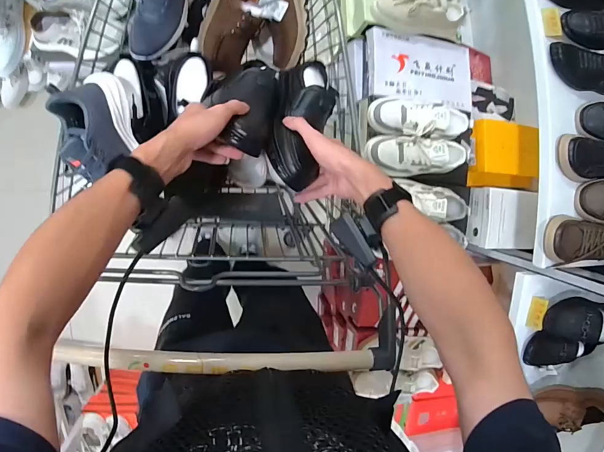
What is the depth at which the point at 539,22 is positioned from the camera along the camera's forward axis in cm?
66.1

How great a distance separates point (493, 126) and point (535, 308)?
505 millimetres

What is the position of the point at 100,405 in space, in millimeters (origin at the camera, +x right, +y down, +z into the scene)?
(-673, 615, 1049)

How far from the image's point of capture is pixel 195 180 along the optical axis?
620mm

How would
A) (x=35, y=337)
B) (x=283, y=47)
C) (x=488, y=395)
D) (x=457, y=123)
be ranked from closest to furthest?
(x=35, y=337), (x=488, y=395), (x=283, y=47), (x=457, y=123)

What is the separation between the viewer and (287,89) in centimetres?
57.0

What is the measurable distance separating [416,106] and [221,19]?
1.691 feet

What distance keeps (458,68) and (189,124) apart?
95.8cm

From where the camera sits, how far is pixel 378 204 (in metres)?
0.412

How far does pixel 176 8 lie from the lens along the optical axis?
1.911 feet

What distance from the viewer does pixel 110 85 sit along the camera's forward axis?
481 millimetres

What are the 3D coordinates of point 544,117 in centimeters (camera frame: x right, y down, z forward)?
(55.1, -24.3, 70.2)

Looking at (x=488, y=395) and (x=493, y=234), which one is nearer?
(x=488, y=395)

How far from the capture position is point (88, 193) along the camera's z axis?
11.36 inches

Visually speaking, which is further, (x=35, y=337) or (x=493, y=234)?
(x=493, y=234)

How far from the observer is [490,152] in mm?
966

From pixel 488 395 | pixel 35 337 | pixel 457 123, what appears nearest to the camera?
pixel 35 337

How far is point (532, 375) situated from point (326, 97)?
0.880 m

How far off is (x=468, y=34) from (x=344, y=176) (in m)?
1.456

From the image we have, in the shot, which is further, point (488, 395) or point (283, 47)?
point (283, 47)

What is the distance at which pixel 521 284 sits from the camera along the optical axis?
80.3 centimetres

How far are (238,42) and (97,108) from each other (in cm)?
36.4

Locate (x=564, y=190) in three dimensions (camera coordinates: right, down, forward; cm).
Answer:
(60.6, -8.1, 71.4)
